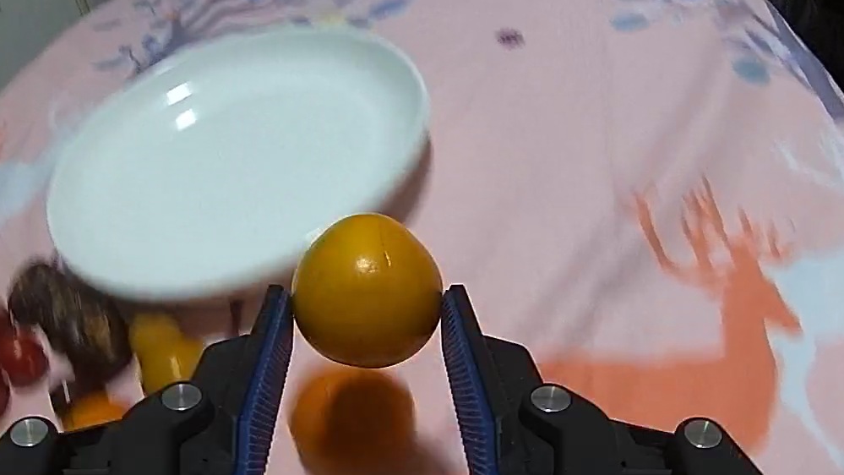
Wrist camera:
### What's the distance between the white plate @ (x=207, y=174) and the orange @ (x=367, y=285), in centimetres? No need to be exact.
around 25 cm

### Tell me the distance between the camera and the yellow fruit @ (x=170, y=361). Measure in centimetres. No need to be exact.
around 20 cm

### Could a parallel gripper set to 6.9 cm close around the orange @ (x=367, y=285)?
yes

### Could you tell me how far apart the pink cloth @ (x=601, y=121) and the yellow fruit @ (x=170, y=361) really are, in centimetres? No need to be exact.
around 29 cm

